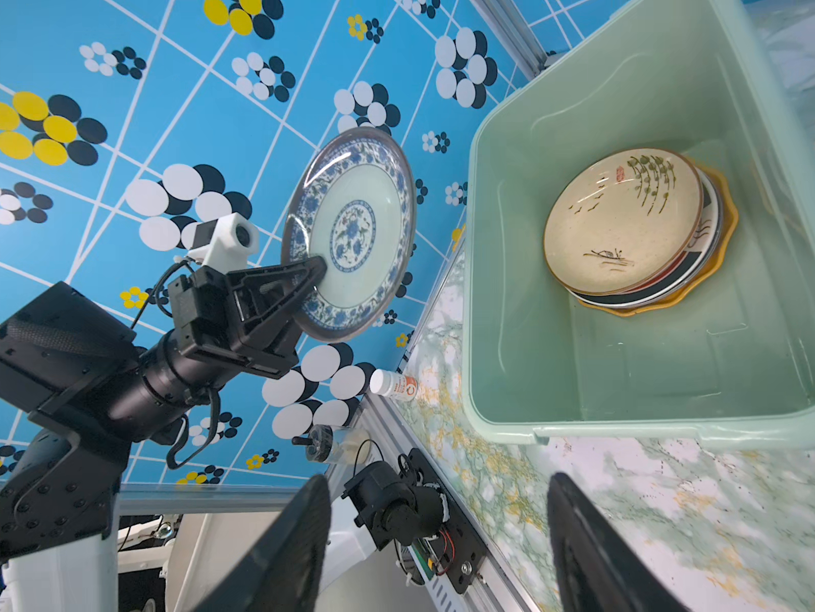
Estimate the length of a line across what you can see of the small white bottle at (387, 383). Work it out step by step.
Physical size ≈ 9.2 cm
Opposite edges: (370, 379), (417, 390)
Size in the image = √((417 − 370)² + (390 − 379)²) = 48 px
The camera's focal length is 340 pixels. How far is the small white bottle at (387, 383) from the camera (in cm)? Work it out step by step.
Depth = focal length × physical size ÷ size in the image = 340 × 9.2 ÷ 48 = 65.2 cm
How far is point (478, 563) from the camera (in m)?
0.440
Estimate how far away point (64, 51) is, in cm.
39.7
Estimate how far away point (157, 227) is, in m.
0.492
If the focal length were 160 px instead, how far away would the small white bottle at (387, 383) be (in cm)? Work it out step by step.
Depth = focal length × physical size ÷ size in the image = 160 × 9.2 ÷ 48 = 30.7 cm
